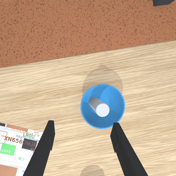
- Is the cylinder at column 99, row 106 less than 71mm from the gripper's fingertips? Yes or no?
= no
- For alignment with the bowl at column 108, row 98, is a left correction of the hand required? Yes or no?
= no
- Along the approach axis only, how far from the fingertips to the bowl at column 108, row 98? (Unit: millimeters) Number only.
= 168
